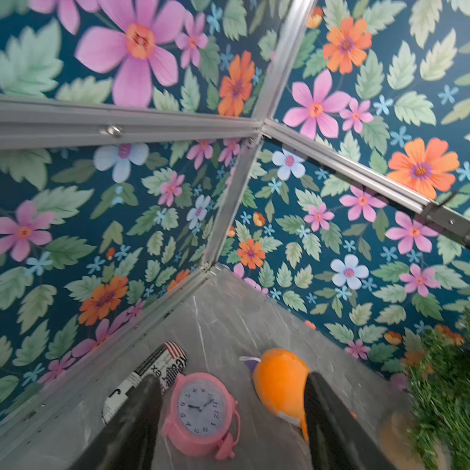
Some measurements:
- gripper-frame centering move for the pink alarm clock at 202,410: left by 2.2 in / down by 13.5 in
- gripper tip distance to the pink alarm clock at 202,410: 15.9 in
